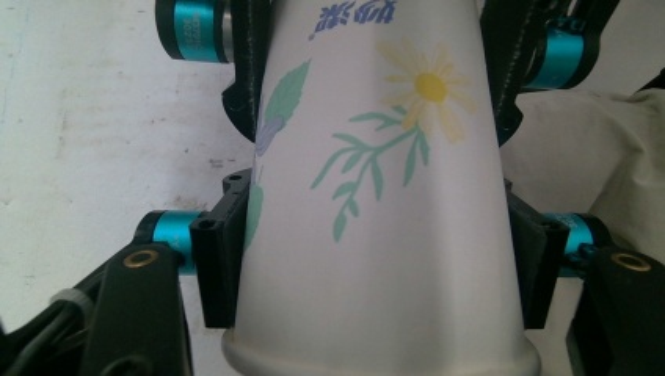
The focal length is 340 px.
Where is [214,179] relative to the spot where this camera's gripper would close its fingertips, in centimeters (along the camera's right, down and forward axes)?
(-8.3, -1.3, 9.7)

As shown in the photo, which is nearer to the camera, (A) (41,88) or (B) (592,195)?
(A) (41,88)

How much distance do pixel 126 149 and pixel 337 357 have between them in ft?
0.709

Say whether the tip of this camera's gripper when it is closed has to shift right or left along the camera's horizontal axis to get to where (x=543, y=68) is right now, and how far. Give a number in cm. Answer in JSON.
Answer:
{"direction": "right", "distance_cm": 4.2}

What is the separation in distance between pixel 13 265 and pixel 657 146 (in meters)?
0.538

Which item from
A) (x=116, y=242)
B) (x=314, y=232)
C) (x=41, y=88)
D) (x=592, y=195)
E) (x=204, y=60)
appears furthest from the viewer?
(x=592, y=195)

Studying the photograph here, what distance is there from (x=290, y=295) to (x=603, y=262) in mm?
60

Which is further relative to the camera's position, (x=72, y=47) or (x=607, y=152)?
(x=607, y=152)

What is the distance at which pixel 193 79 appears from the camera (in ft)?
0.744

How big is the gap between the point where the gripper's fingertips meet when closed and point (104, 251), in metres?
0.169

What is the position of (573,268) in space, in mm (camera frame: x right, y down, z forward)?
(53, 18, 74)

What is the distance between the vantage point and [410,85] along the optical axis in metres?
0.051

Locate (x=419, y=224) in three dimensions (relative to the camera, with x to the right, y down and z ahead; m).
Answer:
(0.013, 0.005, 0.049)

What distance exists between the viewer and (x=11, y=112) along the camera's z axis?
217mm

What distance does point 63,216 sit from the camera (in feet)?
0.662

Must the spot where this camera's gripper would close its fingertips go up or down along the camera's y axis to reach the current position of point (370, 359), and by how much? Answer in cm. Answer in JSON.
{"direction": "down", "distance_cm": 1.7}

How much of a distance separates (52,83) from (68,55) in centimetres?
2.2

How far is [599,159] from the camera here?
341 mm

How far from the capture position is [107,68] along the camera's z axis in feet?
0.743

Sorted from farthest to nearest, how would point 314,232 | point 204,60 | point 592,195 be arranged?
1. point 592,195
2. point 204,60
3. point 314,232

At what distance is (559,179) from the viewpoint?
13.25 inches

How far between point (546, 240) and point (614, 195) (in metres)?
0.347

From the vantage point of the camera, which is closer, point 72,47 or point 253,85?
point 253,85

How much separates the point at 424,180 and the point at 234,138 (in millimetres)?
187

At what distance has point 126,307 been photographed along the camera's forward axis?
0.056 meters

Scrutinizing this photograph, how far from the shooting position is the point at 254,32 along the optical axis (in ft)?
0.208

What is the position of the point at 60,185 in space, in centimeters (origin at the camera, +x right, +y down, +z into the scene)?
(-16.6, -0.1, 20.6)
